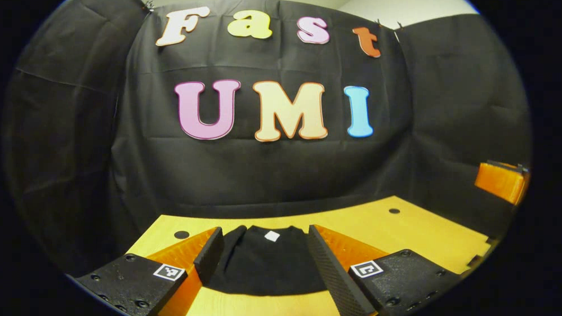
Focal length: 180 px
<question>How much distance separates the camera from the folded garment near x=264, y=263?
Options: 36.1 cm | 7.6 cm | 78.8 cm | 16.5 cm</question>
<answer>36.1 cm</answer>
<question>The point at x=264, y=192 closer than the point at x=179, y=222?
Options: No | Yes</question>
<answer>No</answer>
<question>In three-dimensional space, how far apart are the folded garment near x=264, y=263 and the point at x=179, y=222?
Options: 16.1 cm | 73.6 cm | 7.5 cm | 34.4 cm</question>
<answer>34.4 cm</answer>
